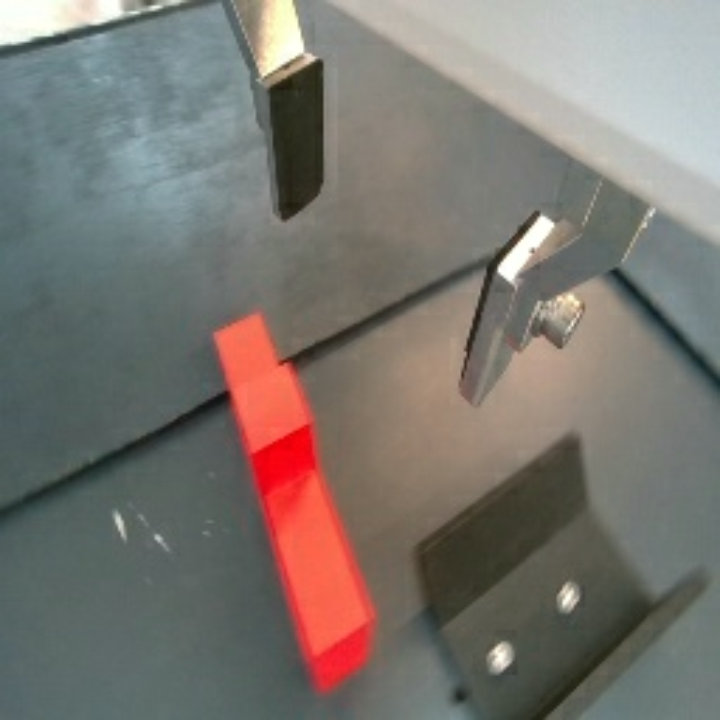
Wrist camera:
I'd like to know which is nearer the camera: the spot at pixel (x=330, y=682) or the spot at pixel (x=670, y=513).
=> The spot at pixel (x=330, y=682).
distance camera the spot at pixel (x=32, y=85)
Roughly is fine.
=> 28 centimeters.
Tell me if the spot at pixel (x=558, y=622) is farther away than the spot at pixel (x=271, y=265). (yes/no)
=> No.
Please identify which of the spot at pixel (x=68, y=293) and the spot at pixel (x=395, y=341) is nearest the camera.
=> The spot at pixel (x=68, y=293).
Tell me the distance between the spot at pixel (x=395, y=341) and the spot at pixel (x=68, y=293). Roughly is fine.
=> 23 centimeters.
